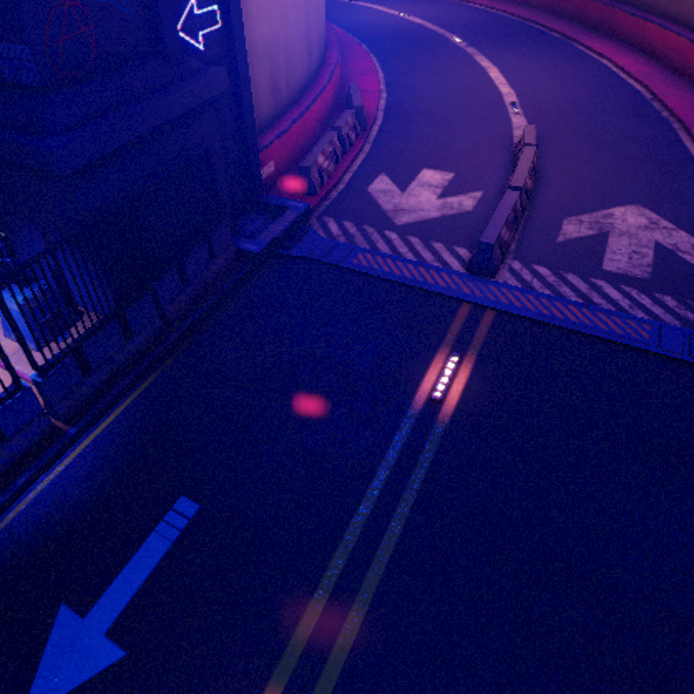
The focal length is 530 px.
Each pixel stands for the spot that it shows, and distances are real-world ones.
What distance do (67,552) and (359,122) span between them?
1497 cm

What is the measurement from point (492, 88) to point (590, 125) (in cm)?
468

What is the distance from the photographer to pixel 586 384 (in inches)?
378

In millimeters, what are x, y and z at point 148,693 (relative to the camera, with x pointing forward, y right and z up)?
(6363, -2269, -3837)

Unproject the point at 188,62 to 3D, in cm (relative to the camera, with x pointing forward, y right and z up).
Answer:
(978, -319, 573)

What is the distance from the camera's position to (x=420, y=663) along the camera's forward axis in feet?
21.8

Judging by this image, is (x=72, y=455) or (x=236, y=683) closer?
(x=236, y=683)

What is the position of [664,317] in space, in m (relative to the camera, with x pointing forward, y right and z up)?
(10.79, 6.04, 0.65)

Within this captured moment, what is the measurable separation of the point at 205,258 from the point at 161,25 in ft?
14.9

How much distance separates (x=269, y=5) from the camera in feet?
43.1

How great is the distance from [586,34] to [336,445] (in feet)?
87.1

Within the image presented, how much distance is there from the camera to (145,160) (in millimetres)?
9464

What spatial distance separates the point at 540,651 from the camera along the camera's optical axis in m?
6.77

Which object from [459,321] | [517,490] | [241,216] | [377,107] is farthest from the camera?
[377,107]

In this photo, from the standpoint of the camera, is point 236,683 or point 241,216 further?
point 241,216

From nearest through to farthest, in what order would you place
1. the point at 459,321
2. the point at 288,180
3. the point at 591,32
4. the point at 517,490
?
the point at 517,490, the point at 459,321, the point at 288,180, the point at 591,32

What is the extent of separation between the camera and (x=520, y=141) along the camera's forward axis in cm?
1562

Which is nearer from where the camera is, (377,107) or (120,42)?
(120,42)

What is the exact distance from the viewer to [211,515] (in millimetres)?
7845

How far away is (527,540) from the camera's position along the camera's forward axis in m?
7.68

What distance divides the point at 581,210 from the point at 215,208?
920cm

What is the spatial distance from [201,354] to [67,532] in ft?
12.2

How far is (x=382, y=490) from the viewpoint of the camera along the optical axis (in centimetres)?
815
